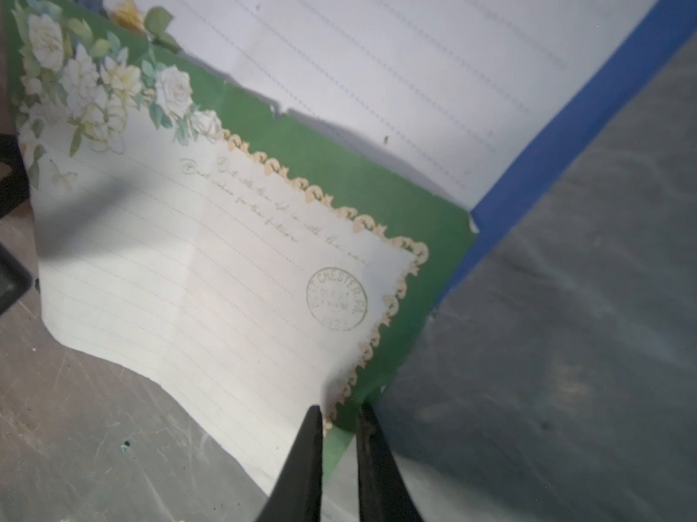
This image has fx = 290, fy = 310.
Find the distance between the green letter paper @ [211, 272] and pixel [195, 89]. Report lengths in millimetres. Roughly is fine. Roughly 58mm
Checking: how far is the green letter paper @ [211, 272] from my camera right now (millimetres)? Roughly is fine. Roughly 109mm
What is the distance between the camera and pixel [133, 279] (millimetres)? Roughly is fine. Roughly 121mm
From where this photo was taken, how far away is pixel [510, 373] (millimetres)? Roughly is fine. Roughly 81mm
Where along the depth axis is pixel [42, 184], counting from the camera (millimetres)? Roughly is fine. Roughly 118mm
